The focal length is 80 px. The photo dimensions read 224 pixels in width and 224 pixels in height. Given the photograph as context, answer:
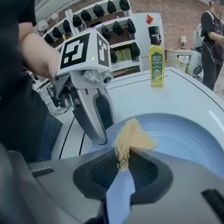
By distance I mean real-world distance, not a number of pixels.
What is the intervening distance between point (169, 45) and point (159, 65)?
2.431 metres

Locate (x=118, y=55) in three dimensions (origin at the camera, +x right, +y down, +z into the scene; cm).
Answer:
(11.0, -121.0, 138.6)

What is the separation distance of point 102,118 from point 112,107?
0.038 metres

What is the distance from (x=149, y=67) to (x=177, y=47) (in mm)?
1362

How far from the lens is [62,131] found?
10.30 inches

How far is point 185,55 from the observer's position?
0.961 metres

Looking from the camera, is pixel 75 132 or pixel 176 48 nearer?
pixel 75 132

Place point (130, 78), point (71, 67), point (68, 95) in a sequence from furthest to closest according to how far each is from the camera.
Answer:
point (130, 78), point (68, 95), point (71, 67)

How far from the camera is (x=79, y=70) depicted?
11.0 centimetres

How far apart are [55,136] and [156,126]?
325 mm

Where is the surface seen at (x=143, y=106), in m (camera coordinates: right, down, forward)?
(0.096, -0.017, 0.215)

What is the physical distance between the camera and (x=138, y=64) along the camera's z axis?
1.285 metres

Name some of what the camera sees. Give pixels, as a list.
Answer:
- sponge (134, 136)

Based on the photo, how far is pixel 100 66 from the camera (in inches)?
4.55

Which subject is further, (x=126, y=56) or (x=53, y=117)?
(x=126, y=56)

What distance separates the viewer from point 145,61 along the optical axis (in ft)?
4.146

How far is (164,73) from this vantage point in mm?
308

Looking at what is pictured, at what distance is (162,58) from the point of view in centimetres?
17.2
